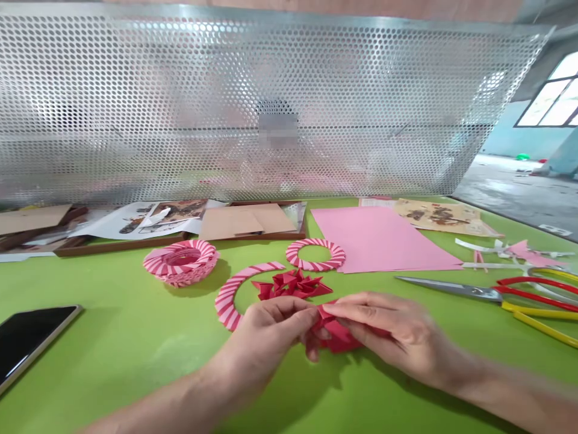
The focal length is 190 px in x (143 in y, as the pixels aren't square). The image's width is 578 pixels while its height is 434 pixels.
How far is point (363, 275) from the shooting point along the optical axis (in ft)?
1.01

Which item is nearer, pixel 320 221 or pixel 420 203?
pixel 320 221

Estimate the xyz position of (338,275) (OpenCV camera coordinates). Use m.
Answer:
(0.081, 0.127, 0.310)

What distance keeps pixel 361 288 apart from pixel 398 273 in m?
0.08

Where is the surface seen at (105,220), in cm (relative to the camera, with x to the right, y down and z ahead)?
(-46.5, 1.3, 48.7)

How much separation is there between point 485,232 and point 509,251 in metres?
0.07

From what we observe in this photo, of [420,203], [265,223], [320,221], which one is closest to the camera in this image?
[265,223]

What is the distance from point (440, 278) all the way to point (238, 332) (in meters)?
0.31

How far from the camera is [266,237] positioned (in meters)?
0.39

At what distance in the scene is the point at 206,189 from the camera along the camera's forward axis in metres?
0.69

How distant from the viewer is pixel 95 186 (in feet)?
2.44

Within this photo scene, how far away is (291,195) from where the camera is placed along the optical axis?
0.63 metres

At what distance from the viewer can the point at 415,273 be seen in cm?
31.0

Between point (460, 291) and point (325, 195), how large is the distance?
0.46 m

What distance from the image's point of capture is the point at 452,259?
331 mm

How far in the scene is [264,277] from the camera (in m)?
0.30

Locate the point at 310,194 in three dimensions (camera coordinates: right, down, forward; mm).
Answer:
(72, -101, 639)

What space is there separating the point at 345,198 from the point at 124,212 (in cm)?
64.9

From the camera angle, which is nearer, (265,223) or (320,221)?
(265,223)

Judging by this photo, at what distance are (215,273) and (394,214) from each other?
1.545ft

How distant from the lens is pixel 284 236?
39.3 cm

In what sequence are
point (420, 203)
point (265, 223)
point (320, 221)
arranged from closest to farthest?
point (265, 223) < point (320, 221) < point (420, 203)

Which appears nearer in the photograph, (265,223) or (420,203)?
(265,223)
